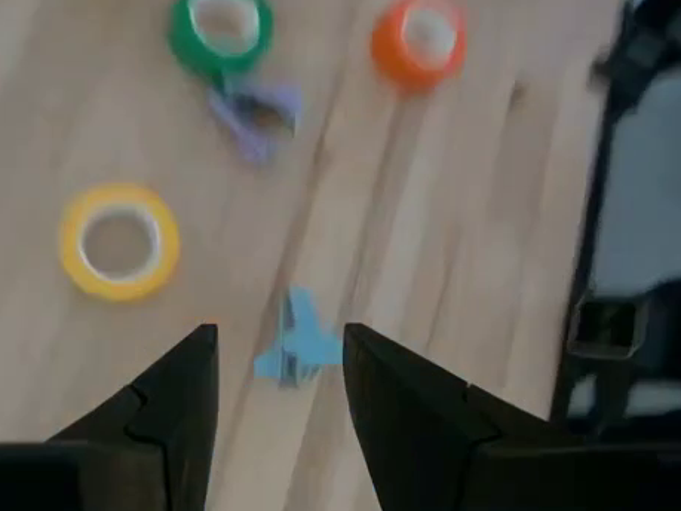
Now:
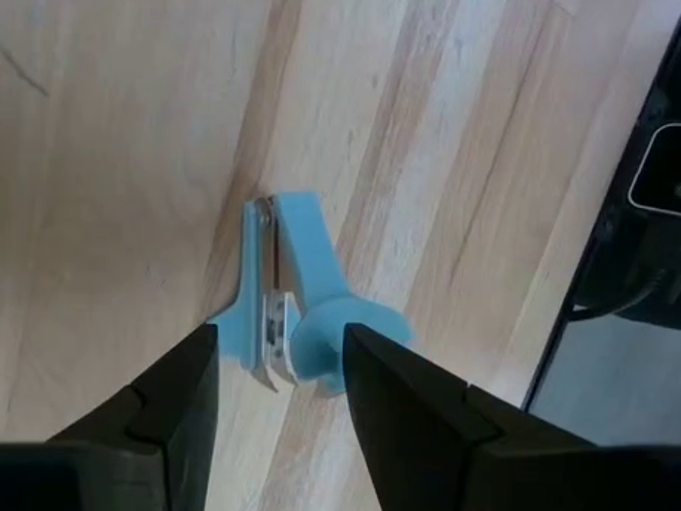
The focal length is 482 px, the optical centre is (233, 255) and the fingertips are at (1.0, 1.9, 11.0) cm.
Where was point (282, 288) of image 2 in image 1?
[290, 329]
